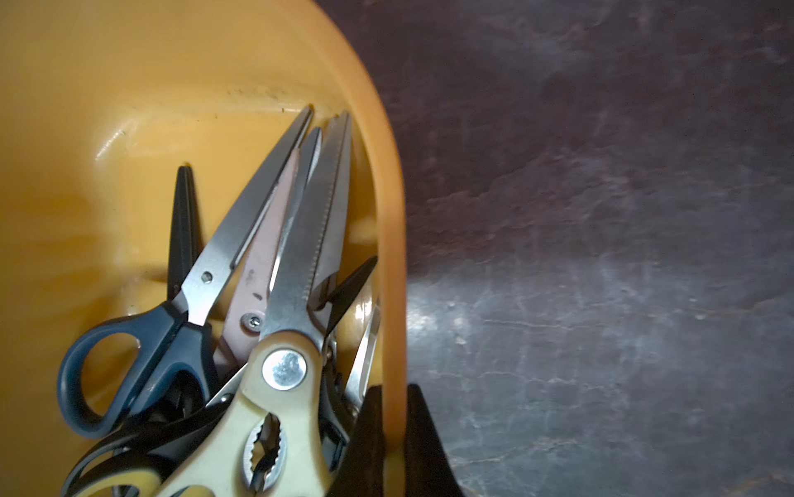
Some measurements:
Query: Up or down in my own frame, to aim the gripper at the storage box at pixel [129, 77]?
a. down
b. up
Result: b
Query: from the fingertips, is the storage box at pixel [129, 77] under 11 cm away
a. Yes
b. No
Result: b
